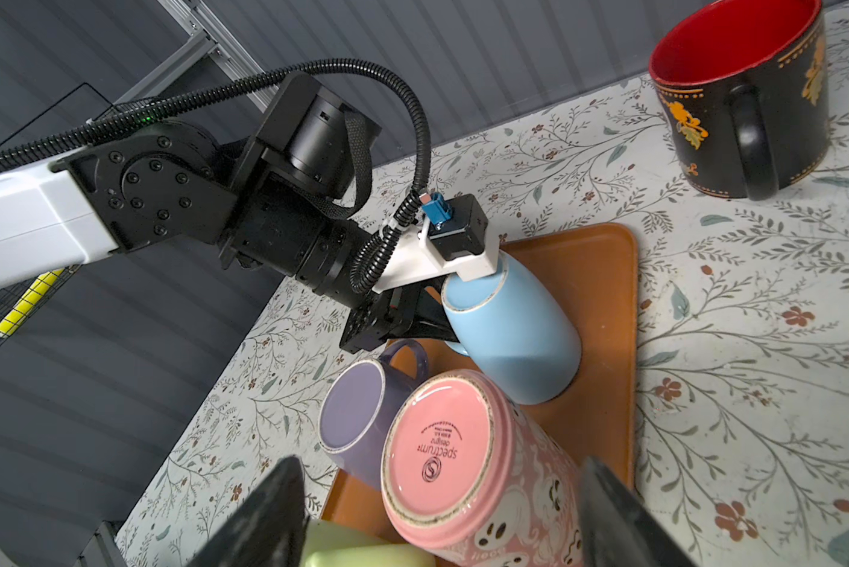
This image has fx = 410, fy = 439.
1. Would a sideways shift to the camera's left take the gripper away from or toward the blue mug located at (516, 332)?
Away from
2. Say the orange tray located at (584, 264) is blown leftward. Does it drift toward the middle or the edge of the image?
The middle
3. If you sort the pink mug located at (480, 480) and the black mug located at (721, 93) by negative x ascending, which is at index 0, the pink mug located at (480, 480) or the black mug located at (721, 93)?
The black mug
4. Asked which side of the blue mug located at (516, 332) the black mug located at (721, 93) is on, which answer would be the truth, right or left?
Right
